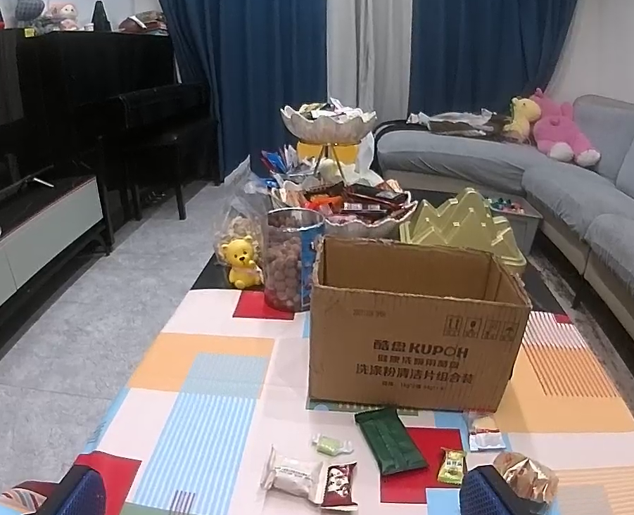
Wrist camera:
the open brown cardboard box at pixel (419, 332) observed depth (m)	0.440
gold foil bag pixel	(528, 476)
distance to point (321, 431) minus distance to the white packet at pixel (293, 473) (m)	0.084
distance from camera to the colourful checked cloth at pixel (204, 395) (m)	0.504
